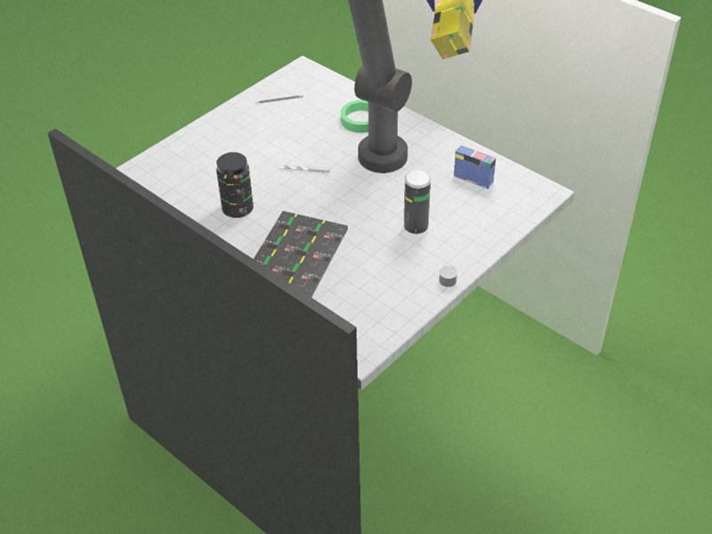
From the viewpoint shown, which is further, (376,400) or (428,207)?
(376,400)

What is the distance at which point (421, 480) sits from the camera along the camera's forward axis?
261.3cm

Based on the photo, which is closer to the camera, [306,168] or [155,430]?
[306,168]

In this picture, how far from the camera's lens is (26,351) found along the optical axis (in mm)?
2949

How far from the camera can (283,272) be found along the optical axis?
78.83 inches

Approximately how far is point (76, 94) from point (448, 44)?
81.42 inches

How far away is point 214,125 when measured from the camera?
237.1cm

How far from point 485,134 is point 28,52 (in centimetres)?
223.2

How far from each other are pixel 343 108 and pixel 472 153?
1.221ft

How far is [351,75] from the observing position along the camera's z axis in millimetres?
3941

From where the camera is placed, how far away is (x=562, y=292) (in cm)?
285.8

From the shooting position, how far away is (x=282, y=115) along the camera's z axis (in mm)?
2397

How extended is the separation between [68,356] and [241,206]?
3.568ft

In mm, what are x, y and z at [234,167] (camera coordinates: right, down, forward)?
(-248, -202, 2047)

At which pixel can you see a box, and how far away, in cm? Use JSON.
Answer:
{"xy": [474, 166], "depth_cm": 217.1}

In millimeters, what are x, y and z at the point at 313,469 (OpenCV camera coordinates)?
(-88, 420, 2083)

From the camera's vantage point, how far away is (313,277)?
1.992 meters

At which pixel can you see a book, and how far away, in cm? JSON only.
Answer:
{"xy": [301, 249], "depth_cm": 204.9}

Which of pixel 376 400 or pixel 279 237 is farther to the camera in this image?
pixel 376 400
